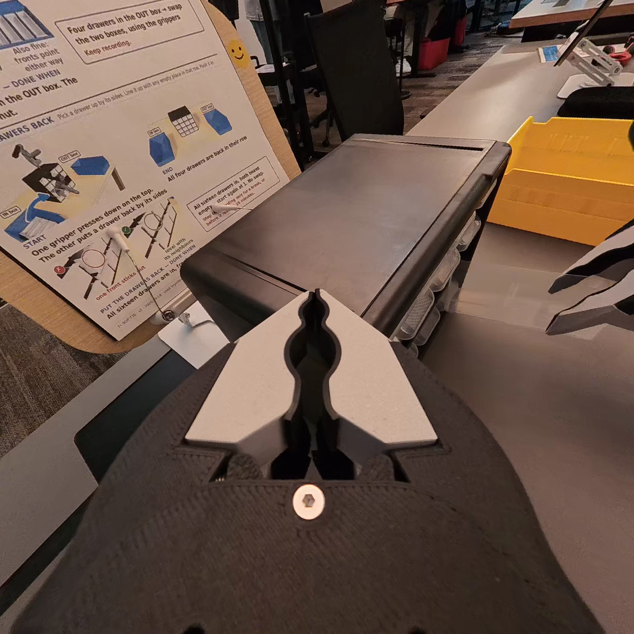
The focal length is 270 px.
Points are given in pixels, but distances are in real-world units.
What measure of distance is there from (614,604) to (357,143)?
44.9cm

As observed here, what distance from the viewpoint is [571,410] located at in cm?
28.6

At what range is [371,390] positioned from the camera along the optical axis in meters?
0.078

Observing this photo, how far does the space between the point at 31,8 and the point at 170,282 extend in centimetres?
21.9

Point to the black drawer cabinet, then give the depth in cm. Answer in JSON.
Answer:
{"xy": [343, 212], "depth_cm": 20.6}

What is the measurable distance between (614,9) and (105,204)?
1.990 metres

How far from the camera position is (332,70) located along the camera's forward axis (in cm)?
77.0

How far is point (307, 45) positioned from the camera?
2122 millimetres

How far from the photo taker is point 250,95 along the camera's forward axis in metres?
0.316

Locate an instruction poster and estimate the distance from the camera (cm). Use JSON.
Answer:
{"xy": [120, 154], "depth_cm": 24.3}

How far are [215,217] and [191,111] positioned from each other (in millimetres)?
103

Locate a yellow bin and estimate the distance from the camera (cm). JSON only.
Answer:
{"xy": [566, 192], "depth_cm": 38.7}

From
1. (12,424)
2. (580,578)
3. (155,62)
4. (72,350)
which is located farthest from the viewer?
(72,350)

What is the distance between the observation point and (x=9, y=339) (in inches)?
65.29

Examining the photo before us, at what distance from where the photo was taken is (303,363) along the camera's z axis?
0.565ft

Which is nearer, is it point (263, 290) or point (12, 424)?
point (263, 290)

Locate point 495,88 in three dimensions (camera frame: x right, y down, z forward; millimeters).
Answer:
(659, -843, 983)

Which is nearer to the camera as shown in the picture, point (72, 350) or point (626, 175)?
point (626, 175)

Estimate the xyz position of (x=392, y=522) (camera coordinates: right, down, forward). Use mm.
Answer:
(13, 37, 47)

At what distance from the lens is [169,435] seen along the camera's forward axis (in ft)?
0.217
